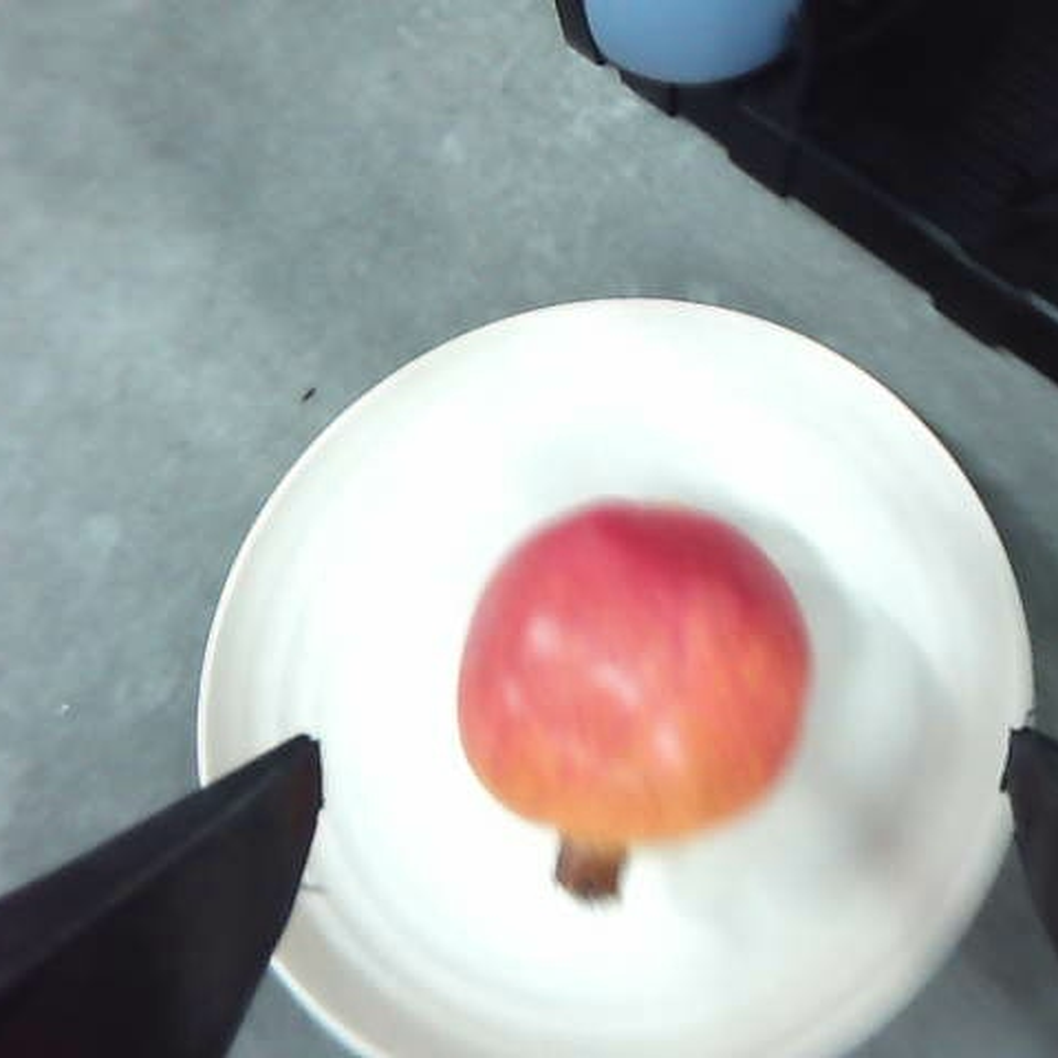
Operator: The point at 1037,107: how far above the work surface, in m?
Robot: 0.015 meters
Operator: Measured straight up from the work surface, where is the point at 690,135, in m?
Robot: 0.000 meters
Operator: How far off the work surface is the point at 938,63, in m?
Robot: 0.016 meters
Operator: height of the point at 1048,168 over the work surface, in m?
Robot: 0.022 meters
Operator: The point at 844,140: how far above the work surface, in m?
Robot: 0.018 meters
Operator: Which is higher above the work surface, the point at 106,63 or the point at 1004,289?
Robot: The point at 1004,289
